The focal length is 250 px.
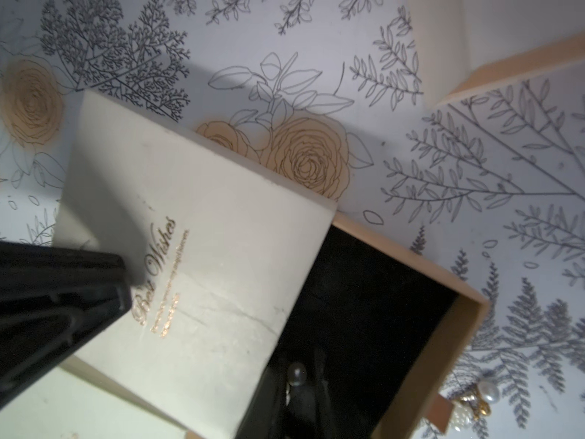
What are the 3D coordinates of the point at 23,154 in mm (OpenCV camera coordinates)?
(-147, -33, 138)

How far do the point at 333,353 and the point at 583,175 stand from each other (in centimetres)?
11.1

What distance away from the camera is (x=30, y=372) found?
0.068 m

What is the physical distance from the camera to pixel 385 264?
86mm

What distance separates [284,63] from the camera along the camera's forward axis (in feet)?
0.342

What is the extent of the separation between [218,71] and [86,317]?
0.326 feet

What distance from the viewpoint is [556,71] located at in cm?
8.6

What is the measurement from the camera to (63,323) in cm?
7.0

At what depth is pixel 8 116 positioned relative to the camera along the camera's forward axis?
13.7 centimetres

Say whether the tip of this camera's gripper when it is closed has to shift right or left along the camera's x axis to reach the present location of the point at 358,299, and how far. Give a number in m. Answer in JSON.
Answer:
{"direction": "right", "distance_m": 0.022}

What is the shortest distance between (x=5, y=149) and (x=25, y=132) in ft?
0.057

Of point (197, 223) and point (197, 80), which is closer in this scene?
point (197, 223)

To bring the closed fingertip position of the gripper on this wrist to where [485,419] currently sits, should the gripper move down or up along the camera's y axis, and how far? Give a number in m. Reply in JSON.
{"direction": "down", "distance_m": 0.031}

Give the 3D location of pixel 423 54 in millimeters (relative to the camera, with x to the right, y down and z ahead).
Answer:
(50, -59, 94)

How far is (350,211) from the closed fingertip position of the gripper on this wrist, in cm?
6.0

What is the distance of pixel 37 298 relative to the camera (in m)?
0.065

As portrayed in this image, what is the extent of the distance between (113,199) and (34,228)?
10.1 cm

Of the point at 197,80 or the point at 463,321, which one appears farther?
the point at 197,80

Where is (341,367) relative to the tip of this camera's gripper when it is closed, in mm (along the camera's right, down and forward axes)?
(16, 2, 0)

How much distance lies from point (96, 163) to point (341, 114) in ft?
0.303

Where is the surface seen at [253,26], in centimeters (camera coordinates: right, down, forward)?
(-1.6, -7.6, 10.5)

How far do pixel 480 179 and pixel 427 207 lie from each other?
2.1cm

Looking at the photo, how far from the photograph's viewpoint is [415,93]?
0.314ft

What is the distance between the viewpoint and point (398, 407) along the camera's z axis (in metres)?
0.087
